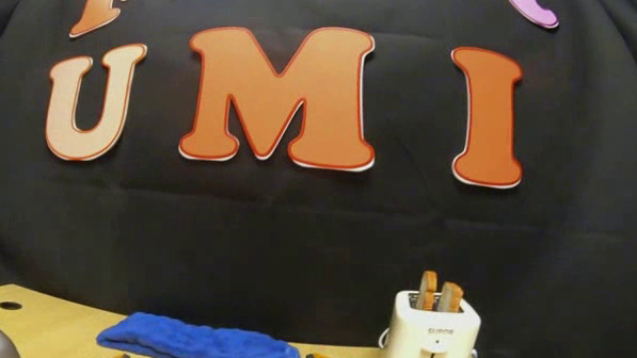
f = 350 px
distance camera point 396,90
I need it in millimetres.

roughly 593 mm

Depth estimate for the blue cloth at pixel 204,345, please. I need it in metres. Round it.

roughly 0.48 m

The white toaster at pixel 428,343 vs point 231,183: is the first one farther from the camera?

no

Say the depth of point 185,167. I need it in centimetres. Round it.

roughly 62 cm

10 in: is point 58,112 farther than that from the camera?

yes

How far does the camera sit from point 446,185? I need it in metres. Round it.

roughly 0.57 m

